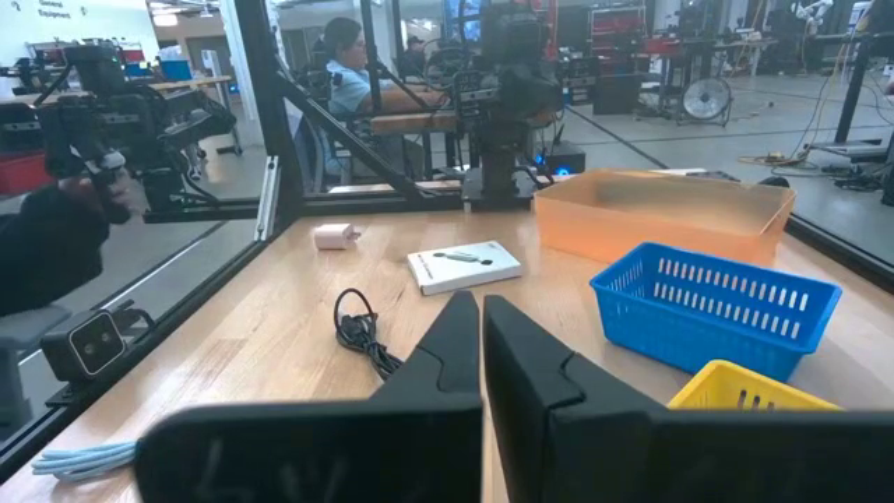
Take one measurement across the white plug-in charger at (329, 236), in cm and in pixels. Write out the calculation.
Actual span ≈ 6.1 cm
Opposite edges: (313, 236), (358, 236)
Apparent span = 358 - 313 = 45 px
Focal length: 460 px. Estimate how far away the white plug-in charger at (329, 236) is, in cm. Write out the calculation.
Depth = focal length · actual span / apparent span = 460 · 6.1 / 45 = 62.4 cm
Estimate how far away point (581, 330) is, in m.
0.416
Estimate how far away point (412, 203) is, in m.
0.763
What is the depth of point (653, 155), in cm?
366.6
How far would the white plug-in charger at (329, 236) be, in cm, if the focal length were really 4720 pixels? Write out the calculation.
Depth = focal length · actual span / apparent span = 4720 · 6.1 / 45 = 639.8 cm
